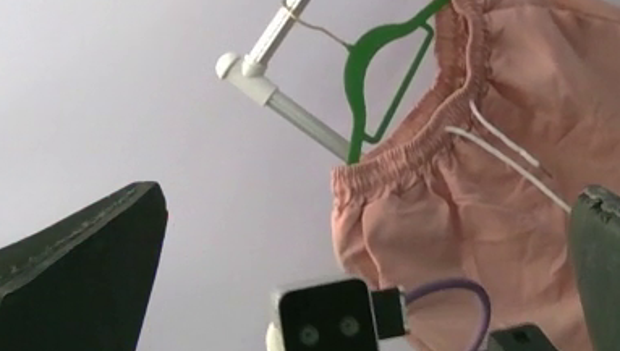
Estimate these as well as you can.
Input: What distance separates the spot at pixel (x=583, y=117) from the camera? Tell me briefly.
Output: The scene depth at the spot at pixel (x=583, y=117) is 71.7cm.
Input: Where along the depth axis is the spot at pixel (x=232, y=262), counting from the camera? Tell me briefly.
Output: The spot at pixel (x=232, y=262) is at a depth of 92.2cm.
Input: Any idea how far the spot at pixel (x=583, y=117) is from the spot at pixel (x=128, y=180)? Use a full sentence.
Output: The distance separating the spot at pixel (x=583, y=117) and the spot at pixel (x=128, y=180) is roughly 55.5cm.
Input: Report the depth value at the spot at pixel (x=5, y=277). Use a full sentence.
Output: In this image, the depth of the spot at pixel (x=5, y=277) is roughly 9.6cm.
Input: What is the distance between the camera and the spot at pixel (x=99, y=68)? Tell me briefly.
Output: The spot at pixel (x=99, y=68) is at a depth of 88.7cm.
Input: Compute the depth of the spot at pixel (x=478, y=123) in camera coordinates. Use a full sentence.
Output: The camera sees the spot at pixel (x=478, y=123) at a depth of 68.4cm.
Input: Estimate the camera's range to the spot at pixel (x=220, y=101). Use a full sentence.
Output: In camera coordinates, the spot at pixel (x=220, y=101) has a depth of 88.5cm.
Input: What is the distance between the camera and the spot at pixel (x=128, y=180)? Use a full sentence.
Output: The camera is separated from the spot at pixel (x=128, y=180) by 91.1cm.
